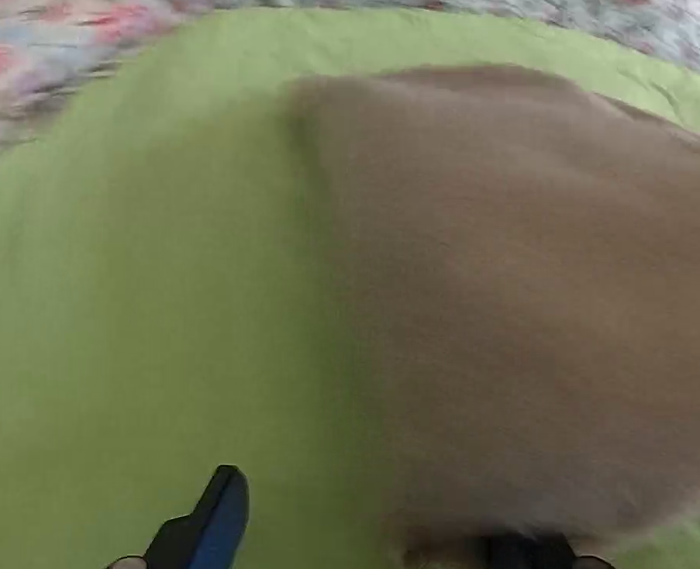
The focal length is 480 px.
What is the distance between the camera and the spot at pixel (472,364)? Answer in centimeters.
About 10.9 centimetres from the camera.
Which sits in front relative to the camera, the spot at pixel (469,231) or the spot at pixel (321,340)?
The closer one is the spot at pixel (469,231).
The spot at pixel (39,387) or the spot at pixel (546,515), which one's closer?
It looks like the spot at pixel (546,515) is nearer.
